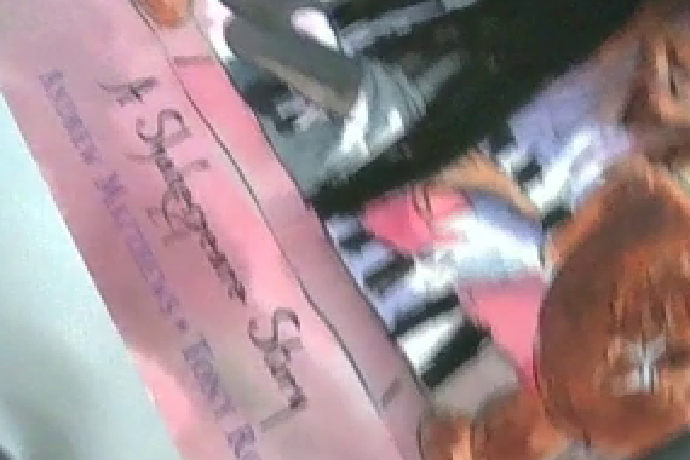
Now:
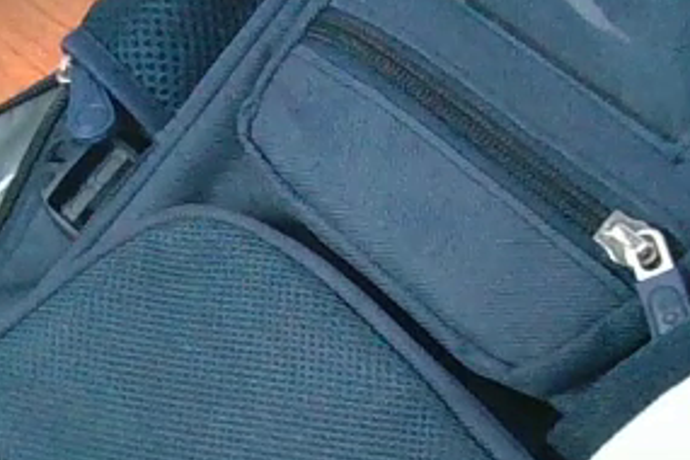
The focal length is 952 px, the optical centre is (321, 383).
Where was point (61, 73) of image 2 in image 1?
out of view
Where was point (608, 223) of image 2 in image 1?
out of view
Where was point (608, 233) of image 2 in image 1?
out of view
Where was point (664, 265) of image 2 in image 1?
out of view
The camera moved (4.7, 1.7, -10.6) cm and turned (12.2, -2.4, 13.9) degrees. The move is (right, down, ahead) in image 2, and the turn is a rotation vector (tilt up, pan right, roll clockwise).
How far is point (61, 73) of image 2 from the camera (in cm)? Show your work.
In image 1: out of view, so can't triangulate
Estimated depth ≈ 28.0 cm
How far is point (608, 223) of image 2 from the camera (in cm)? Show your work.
In image 1: out of view, so can't triangulate
Estimated depth ≈ 20.7 cm
